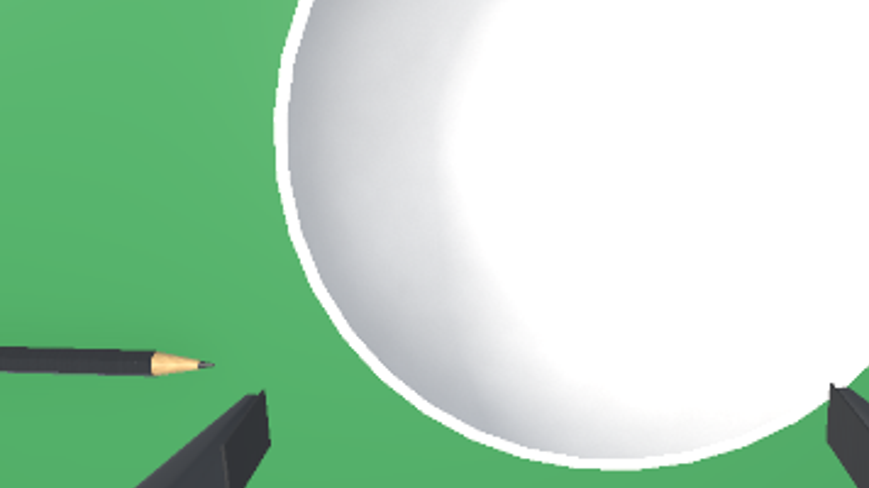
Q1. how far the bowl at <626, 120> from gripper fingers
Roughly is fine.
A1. Close to 127 mm.

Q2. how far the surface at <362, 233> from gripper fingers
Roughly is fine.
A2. Close to 100 mm.

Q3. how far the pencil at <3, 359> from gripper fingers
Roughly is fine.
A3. Close to 211 mm.

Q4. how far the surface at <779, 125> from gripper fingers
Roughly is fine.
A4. Close to 138 mm.

